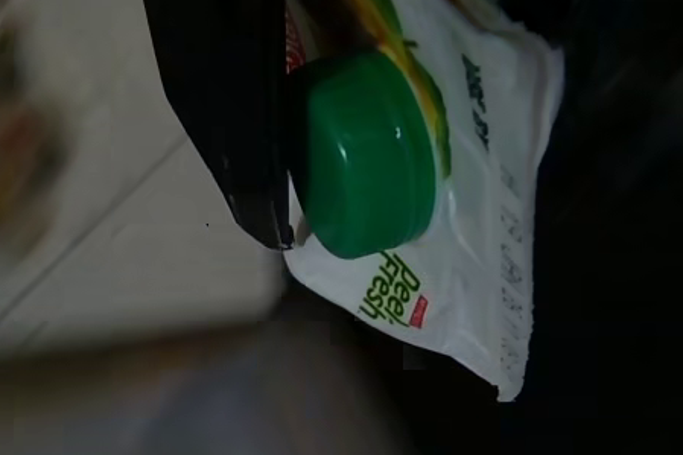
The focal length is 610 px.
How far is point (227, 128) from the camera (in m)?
0.076
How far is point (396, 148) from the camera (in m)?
0.071
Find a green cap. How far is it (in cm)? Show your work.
Pixel: (370, 154)
Opposite edges: (332, 59), (388, 249)
Apparent size = sqrt((388 - 332)^2 + (249 - 59)^2) = 198 px
Physical size ≈ 2.5 cm
Distance = focal length * physical size / apparent size = 610 * 2.5 / 198 = 7.7 cm
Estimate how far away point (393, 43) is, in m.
0.071
